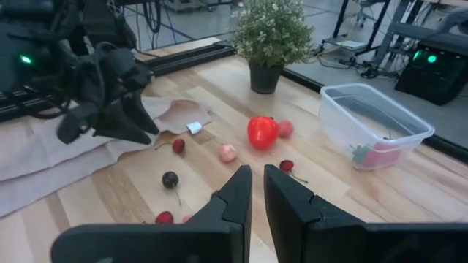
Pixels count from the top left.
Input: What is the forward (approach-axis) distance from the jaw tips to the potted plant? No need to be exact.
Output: 40 centimetres
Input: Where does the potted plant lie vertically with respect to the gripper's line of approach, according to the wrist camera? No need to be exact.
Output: 7 centimetres up
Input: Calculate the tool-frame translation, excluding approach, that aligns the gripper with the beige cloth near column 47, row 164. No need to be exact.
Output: 31 centimetres left, 12 centimetres down
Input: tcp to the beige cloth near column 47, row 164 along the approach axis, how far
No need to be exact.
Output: 23 centimetres
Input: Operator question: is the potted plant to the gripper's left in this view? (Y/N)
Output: N
